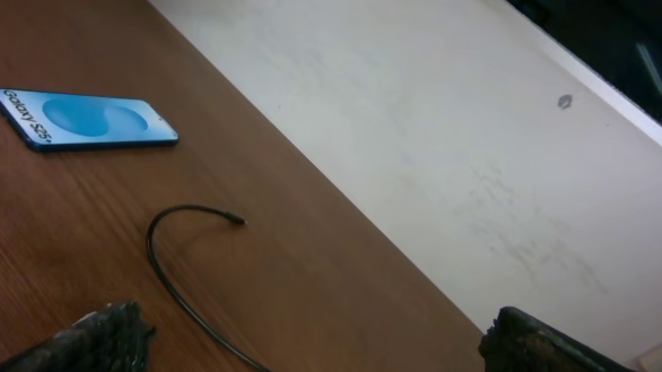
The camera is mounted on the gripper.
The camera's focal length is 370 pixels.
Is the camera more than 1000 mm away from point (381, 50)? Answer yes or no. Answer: no
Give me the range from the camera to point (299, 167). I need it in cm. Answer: About 62.6 cm.
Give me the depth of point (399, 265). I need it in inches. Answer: About 23.5 in.
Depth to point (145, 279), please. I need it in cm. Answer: It's 27.7 cm away.
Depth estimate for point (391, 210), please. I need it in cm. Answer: Around 64.1 cm.
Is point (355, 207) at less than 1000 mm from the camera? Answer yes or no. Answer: yes
